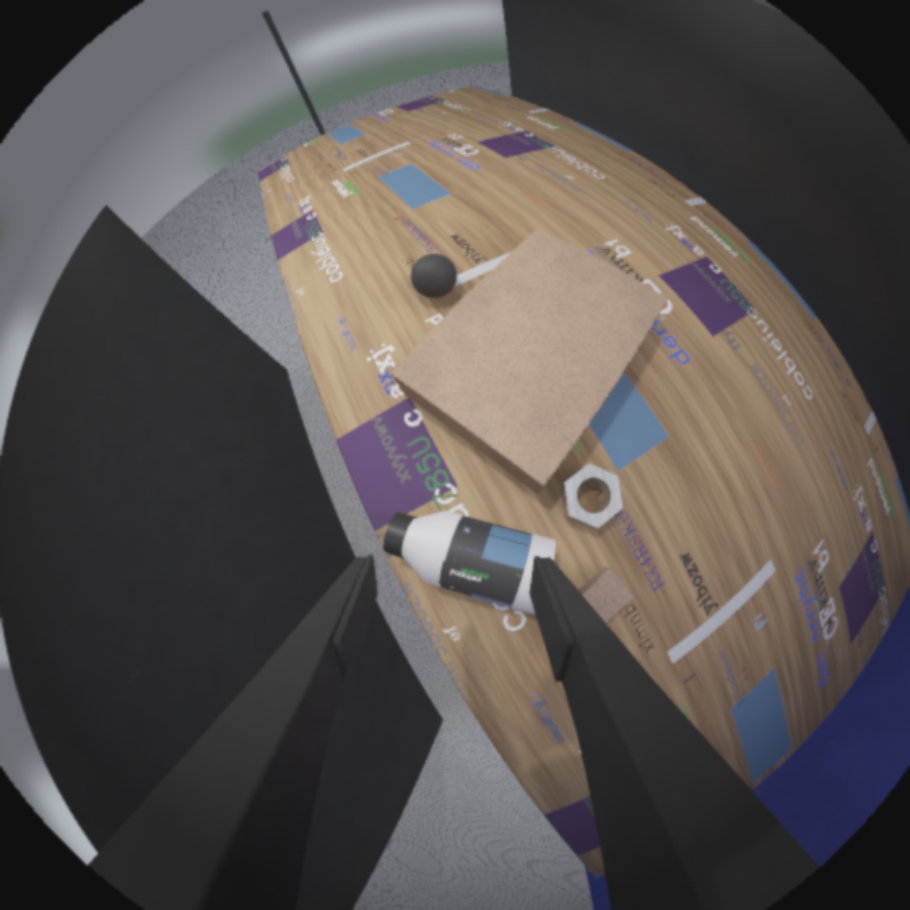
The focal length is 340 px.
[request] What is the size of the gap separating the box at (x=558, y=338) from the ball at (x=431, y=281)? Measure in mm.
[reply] 30
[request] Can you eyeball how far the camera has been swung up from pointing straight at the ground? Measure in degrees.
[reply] 17
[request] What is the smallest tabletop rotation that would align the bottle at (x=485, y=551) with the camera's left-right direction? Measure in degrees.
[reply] 17
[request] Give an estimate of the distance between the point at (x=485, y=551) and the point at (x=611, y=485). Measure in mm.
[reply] 99
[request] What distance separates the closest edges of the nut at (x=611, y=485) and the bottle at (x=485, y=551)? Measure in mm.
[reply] 19
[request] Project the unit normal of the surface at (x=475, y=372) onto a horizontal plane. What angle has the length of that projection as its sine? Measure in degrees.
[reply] 0
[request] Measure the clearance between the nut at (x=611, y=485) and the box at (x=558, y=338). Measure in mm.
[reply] 10
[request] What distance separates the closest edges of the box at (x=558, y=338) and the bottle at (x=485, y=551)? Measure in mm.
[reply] 29
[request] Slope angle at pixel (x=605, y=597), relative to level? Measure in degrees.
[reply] 0
